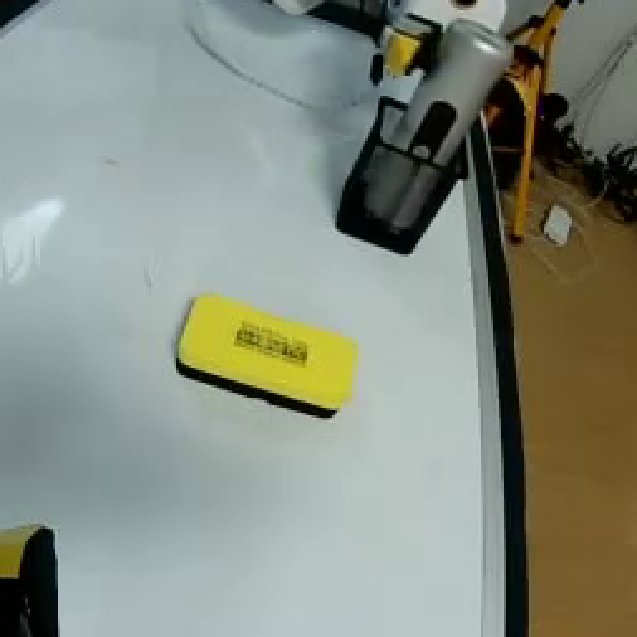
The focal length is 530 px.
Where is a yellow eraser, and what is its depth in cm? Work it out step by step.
Pixel: (283, 361)
Edge pixels: (186, 330), (351, 384)
Apparent size = √((351 − 186)² + (384 − 330)²) = 174 px
Actual size ≈ 11.0 cm
Distance = focal length × actual size ÷ apparent size = 530 × 11.0 ÷ 174 = 33.5 cm
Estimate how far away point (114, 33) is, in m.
0.515
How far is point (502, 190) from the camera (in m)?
2.054
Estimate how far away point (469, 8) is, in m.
0.393
